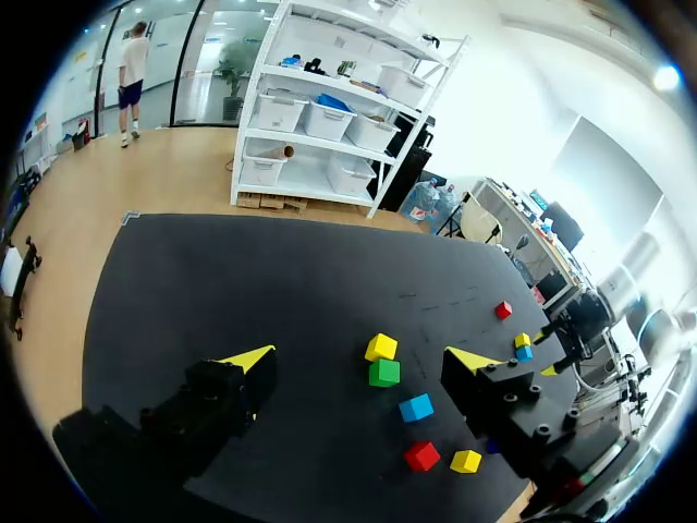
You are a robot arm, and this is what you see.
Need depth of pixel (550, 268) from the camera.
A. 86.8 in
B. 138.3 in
A
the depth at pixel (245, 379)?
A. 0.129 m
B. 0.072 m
B
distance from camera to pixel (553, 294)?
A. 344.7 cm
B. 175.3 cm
B
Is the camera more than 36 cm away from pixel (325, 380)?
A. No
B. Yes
A
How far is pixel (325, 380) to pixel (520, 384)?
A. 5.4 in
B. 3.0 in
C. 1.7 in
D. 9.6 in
D
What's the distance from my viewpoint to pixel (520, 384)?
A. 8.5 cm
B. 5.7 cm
B
